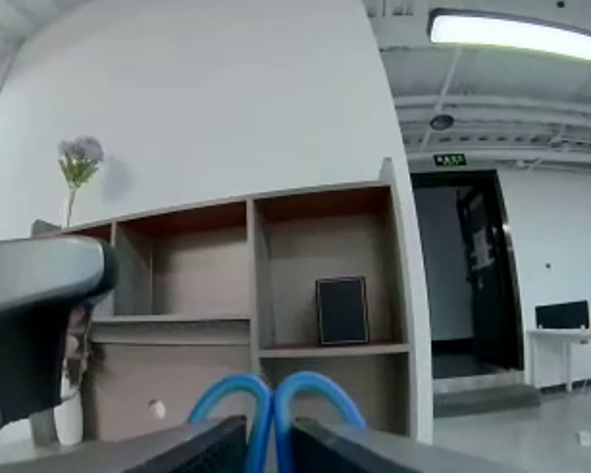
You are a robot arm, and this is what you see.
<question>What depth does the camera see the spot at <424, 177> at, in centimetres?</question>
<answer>378.4 cm</answer>
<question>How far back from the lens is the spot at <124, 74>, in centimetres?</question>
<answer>92.4 cm</answer>
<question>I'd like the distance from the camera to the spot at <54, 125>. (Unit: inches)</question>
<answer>36.9 in</answer>
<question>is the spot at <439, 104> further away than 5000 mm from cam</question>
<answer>Nope</answer>
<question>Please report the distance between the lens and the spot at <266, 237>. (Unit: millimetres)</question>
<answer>600 mm</answer>
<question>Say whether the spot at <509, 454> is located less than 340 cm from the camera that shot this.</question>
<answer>Yep</answer>
